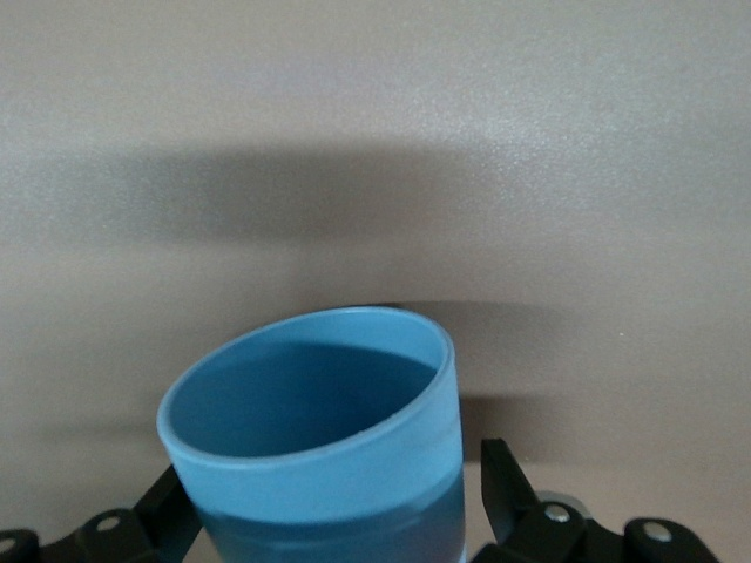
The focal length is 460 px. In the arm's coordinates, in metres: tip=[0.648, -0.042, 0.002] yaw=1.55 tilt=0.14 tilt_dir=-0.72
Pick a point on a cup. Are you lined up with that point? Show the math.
Cup: at (311, 434)
Spot straight below the gripper: (348, 448)
Offset right in the picture ≈ -0.012 m
Offset up in the picture ≈ 0.008 m
Picture right, in the arm's axes = (cos(yaw), sin(yaw)) = (cos(1.55), sin(1.55)) = (0.021, 1.000)
Picture up, in the arm's axes = (-sin(yaw), cos(yaw)) = (-1.000, 0.021)
Move = offset right × picture right + offset up × picture up = -0.012 × (0.021, 1.000) + 0.008 × (-1.000, 0.021) = (-0.008, -0.012) m
Target = tip + move = (0.648, -0.042) + (-0.008, -0.012) = (0.640, -0.054) m
Length of the move = √((-0.008)² + (-0.012)²) = 0.014 m
Lined up (within 0.02 m)? 0.014 < 0.02, so yes
